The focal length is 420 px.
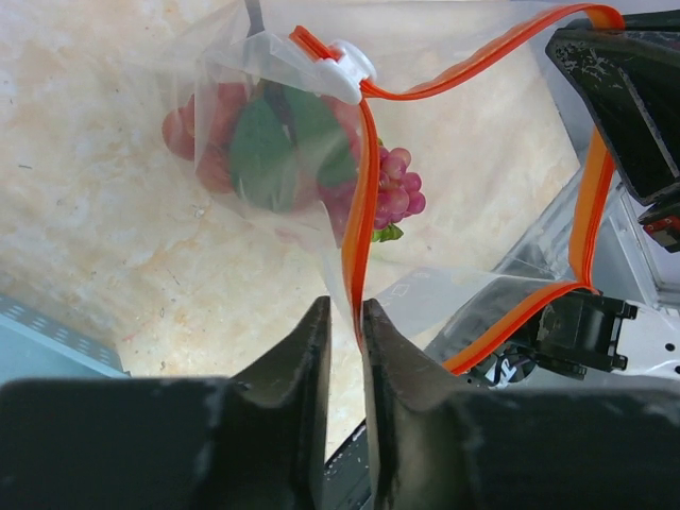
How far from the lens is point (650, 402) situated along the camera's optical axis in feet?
0.108

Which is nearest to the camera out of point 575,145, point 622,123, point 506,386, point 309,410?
point 309,410

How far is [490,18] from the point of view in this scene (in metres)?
0.486

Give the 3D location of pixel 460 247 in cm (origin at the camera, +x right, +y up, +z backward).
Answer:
(13.4, 1.0, -48.3)

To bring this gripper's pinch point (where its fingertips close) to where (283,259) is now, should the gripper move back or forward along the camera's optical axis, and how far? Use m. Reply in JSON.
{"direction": "forward", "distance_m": 0.230}

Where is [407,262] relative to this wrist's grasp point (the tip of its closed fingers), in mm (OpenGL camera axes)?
(66, 11, -297)

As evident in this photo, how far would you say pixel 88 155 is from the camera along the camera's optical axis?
30.2 cm

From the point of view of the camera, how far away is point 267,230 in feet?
1.215

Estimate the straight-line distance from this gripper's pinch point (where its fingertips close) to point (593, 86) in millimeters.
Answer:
135

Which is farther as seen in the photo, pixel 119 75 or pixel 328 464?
pixel 328 464

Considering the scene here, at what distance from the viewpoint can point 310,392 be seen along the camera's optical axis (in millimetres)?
77

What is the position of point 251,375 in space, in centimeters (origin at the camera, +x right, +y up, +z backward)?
(-1.9, -2.4, -8.2)

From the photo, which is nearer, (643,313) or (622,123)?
(622,123)

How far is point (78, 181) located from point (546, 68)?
0.550m

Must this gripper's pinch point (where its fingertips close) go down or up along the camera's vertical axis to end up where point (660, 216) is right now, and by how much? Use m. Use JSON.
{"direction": "up", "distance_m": 0.034}

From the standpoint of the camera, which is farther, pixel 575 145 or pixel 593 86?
pixel 575 145

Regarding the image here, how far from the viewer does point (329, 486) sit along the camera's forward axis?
1.361ft

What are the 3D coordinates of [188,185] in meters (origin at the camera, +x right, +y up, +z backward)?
(-0.128, 0.057, -0.337)

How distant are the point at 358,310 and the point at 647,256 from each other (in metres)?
0.718

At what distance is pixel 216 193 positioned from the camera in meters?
0.348

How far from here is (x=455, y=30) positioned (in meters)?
0.461

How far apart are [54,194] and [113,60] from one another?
0.357 ft

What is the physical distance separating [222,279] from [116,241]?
0.086m

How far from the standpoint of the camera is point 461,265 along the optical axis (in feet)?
1.593

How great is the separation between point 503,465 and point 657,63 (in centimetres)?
16.5

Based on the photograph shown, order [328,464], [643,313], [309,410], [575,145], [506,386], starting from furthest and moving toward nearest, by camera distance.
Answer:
[575,145]
[506,386]
[328,464]
[643,313]
[309,410]

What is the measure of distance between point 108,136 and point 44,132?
40mm
